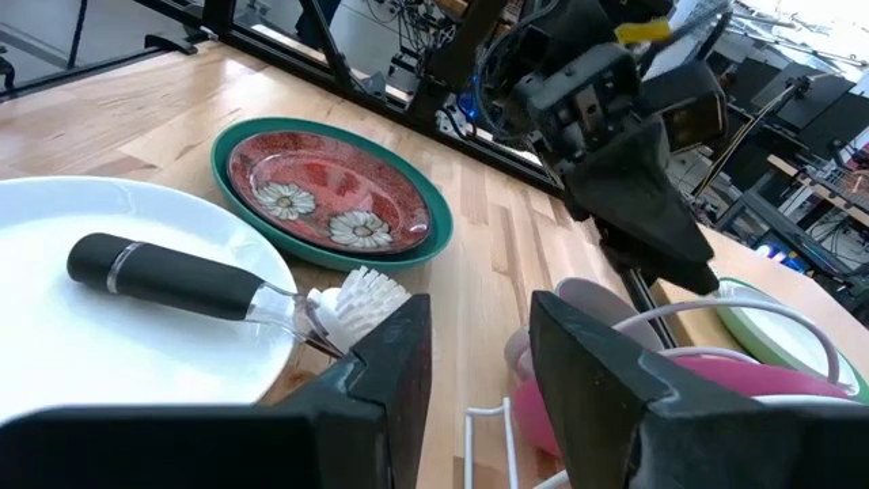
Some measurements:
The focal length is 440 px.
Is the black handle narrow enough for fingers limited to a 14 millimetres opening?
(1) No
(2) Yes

1

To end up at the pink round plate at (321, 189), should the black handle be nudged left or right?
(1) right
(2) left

1

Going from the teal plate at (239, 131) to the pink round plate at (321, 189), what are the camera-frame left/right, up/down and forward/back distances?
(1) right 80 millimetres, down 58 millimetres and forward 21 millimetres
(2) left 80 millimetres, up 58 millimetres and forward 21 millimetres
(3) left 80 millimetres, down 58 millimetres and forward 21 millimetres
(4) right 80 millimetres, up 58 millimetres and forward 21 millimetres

1

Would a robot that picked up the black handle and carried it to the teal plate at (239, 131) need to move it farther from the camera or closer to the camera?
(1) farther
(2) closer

1

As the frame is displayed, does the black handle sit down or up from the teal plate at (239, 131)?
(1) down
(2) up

1

